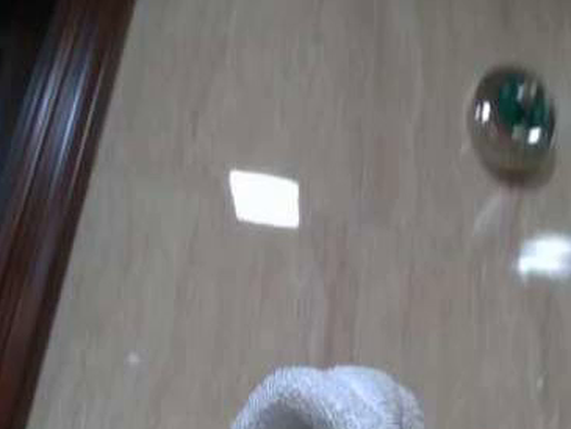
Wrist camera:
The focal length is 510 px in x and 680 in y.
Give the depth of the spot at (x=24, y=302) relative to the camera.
Approx. 44.3 cm
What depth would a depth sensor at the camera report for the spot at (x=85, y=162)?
Approx. 49.7 cm
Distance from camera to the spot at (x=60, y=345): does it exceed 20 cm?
Yes
